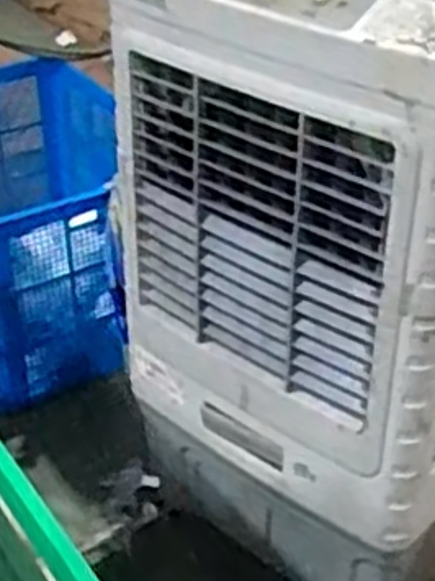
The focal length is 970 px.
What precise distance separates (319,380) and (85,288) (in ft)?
2.829

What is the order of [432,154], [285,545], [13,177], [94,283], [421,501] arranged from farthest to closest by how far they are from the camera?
[13,177] > [94,283] > [285,545] > [421,501] > [432,154]

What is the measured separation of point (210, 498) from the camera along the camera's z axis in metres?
1.702

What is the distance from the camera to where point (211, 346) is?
4.895 ft

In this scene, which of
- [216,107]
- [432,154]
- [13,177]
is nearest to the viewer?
[432,154]

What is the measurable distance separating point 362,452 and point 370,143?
45.3 cm

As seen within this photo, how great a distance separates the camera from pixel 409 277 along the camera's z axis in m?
1.158

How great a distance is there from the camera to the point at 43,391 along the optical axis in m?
2.168

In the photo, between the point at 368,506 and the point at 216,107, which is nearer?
the point at 216,107

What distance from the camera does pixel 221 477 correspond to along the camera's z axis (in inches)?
65.38

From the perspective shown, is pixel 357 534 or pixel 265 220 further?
pixel 357 534

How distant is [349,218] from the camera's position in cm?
122.3

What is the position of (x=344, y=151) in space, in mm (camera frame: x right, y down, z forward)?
(155, -170, 1173)

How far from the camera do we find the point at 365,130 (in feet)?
3.800

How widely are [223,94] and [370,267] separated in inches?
11.81

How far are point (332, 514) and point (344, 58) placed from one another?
2.349 feet

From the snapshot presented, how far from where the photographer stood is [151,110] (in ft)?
4.433

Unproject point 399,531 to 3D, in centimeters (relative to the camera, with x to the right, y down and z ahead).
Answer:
(26.9, 35.4, 142.6)

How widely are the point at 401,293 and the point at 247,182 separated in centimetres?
27.3

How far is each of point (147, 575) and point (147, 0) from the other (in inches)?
40.42

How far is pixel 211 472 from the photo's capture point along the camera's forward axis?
167.0 cm

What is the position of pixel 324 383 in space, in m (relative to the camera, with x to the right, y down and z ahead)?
(0.150, 0.130, 1.349)
